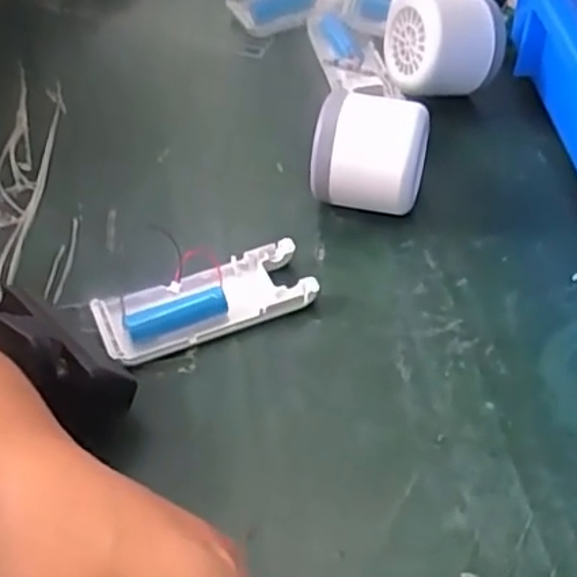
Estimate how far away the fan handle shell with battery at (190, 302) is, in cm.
37.5
